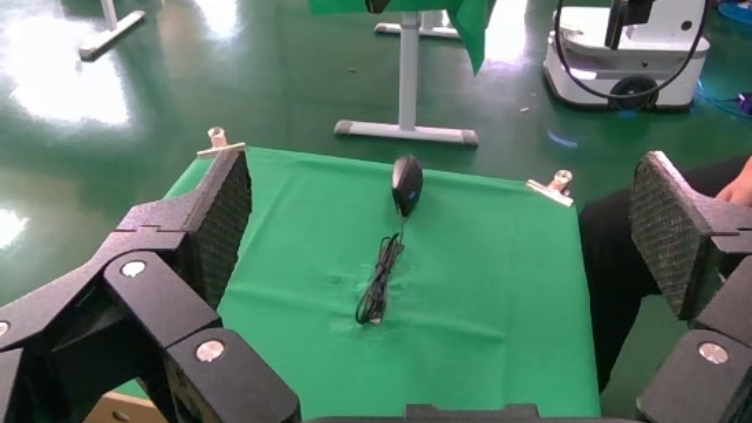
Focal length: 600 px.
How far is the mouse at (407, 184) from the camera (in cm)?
84.6
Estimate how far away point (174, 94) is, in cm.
241.1
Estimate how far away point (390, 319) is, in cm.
69.3
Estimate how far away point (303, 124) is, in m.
2.275
